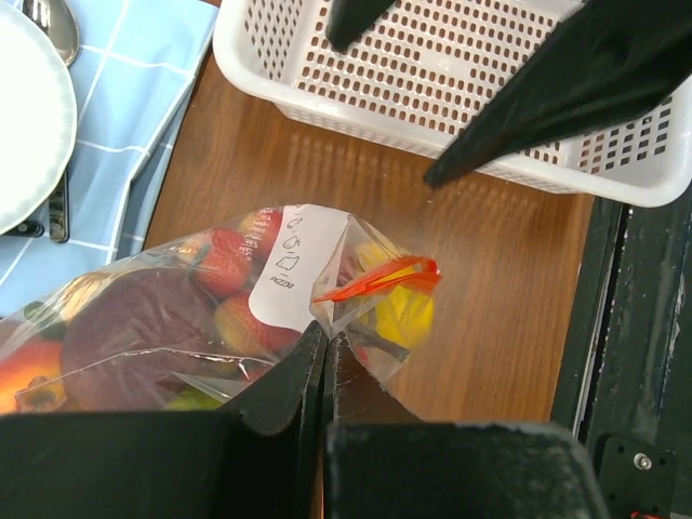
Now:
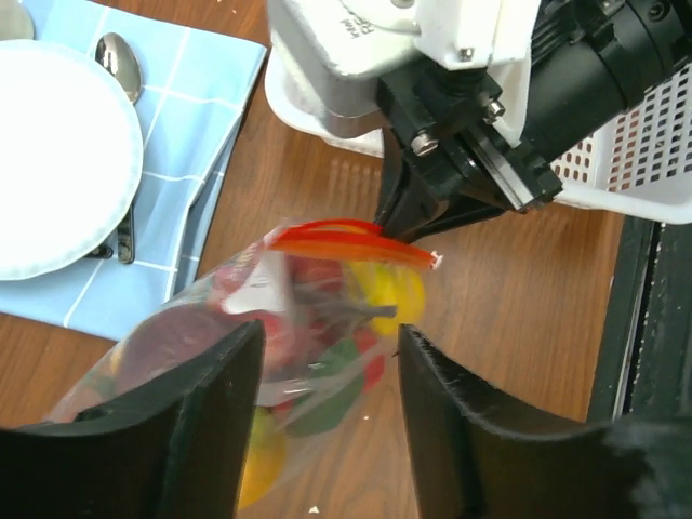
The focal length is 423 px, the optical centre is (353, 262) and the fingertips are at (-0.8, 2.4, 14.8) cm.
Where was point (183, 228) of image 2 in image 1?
[123, 205]
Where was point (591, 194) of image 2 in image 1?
[562, 173]
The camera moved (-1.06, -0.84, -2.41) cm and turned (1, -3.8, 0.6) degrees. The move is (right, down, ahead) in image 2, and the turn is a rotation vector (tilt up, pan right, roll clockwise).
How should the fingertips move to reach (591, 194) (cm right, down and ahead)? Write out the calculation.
Same point in image 1: (562, 173)
Lens distortion: small
Corrected for the turn = (562, 173) rotated by (-1, 3.8, -0.6) degrees = (596, 175)
Disparity in y = 175 - 194 = -19 px
Pixels from centre = 175 - 262 = -87 px
Depth = (focal length * move down - pixels from centre * move ahead) / disparity = (423 * (-0.84) - (-87) * (-2.41)) / (-19) = (-355.32 - 209.67) / (-19) = -564.99 / (-19) = 29.7 cm
Right of the camera: about 17.0 cm
Down from the camera: about -4.9 cm
From the fingertips = (right, down, depth) - fingertips = (17.0, -4.9, 29.7) - (-0.8, 2.4, 14.8) = (17.8, -7.3, 14.9) cm
If I closed now, would that point be between the fingertips? no
